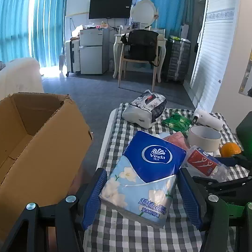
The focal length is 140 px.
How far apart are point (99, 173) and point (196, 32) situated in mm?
2576

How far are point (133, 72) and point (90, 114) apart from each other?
1.412 m

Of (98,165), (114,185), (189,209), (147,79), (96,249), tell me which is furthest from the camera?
(147,79)

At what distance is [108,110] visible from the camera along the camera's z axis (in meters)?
1.417

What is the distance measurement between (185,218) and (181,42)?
2.160m

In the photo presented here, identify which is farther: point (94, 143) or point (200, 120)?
point (94, 143)

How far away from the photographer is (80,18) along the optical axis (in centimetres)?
199.1

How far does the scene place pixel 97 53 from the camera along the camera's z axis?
205.4 cm

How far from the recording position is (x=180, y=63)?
6.246 ft

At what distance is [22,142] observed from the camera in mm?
356

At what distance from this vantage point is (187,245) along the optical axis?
14.2 centimetres

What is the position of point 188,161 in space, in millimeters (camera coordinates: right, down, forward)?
(107, 61, 226)

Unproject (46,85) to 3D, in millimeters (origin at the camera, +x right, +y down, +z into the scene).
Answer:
(-1312, -676, 2054)

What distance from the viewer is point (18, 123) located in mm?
345

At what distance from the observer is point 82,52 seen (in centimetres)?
204.7

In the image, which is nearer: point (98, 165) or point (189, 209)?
point (189, 209)

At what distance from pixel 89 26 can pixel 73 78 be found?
938mm

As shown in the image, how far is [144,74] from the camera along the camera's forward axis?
93.03 inches

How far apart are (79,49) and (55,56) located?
0.951 m

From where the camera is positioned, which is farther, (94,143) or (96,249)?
(94,143)

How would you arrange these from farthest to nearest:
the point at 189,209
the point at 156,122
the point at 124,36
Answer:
the point at 124,36
the point at 156,122
the point at 189,209

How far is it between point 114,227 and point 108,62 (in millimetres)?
2576

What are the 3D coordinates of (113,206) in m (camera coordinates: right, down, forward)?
(-0.010, 0.055, 0.089)
